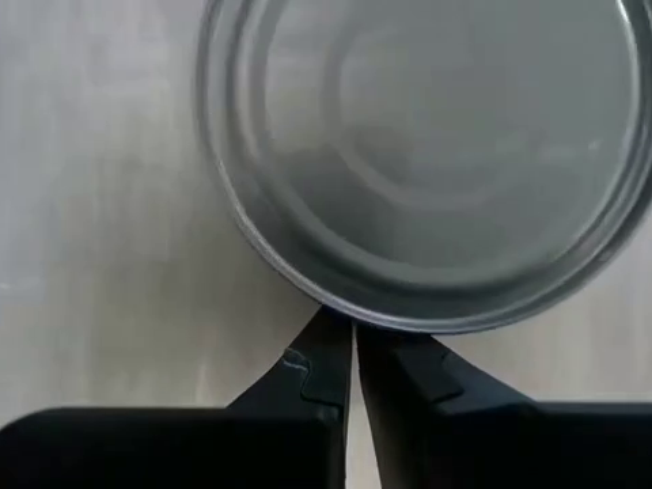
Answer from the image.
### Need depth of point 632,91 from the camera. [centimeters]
Roughly 11.3 cm.

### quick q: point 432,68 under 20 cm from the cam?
Yes.

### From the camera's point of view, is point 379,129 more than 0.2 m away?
No.

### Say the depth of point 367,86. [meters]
Roughly 0.113 m.

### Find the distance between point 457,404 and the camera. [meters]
Roughly 0.058 m.

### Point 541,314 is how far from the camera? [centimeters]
Roughly 12.0 cm.

